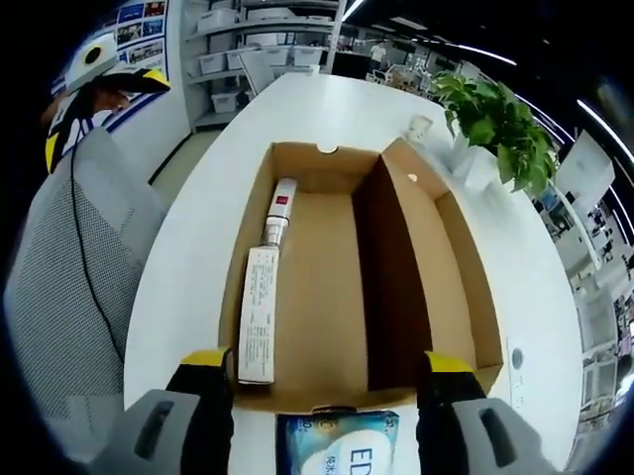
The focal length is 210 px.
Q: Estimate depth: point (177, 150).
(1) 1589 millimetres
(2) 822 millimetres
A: (1)
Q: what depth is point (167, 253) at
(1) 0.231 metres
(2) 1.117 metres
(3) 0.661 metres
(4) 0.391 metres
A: (1)
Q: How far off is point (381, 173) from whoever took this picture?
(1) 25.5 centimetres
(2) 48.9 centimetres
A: (1)
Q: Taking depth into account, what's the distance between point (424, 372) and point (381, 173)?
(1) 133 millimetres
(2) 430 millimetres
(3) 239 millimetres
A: (3)
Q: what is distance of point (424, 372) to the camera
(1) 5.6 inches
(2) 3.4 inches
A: (2)
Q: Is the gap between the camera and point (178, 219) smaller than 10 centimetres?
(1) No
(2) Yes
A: (1)
